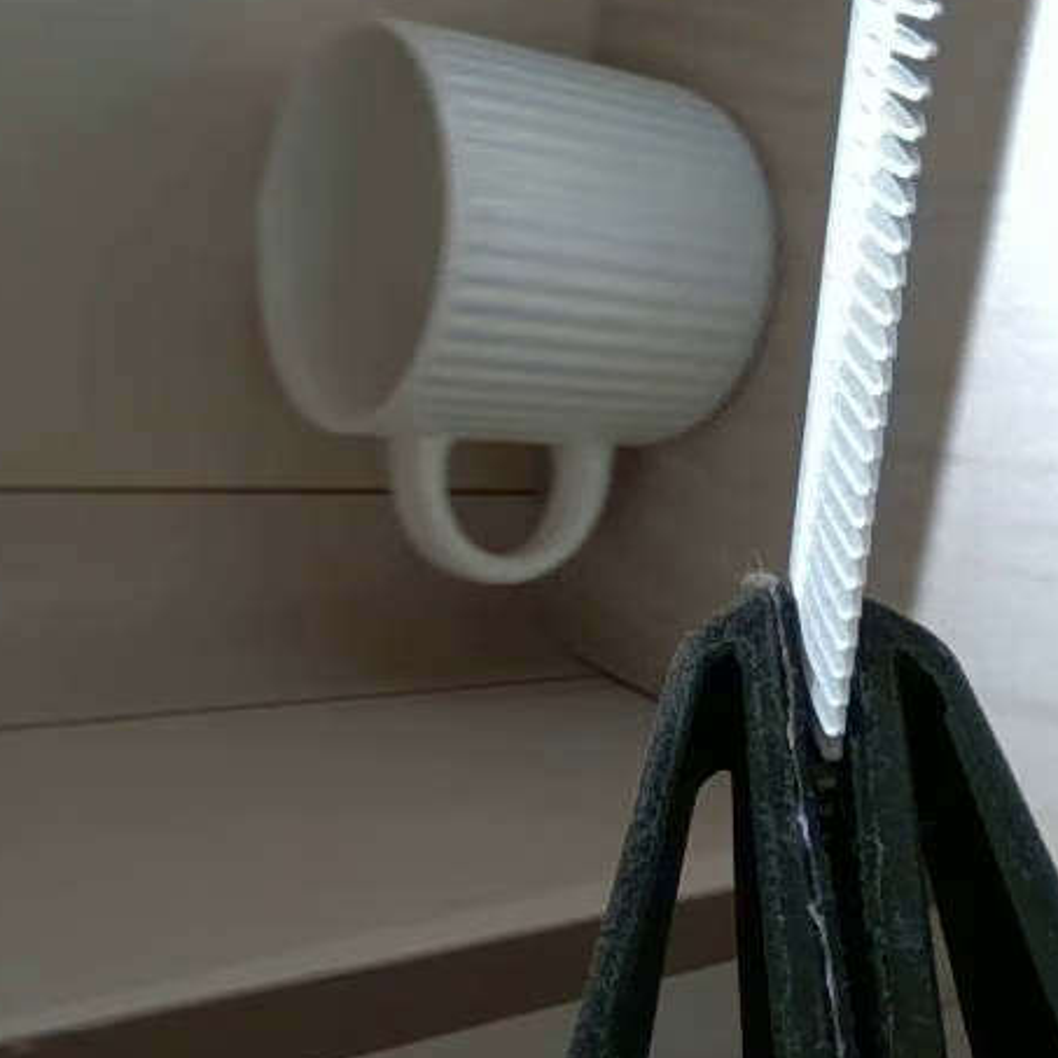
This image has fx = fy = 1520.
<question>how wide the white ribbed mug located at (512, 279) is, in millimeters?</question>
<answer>124mm</answer>
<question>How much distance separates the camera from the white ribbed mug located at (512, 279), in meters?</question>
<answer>0.329m</answer>
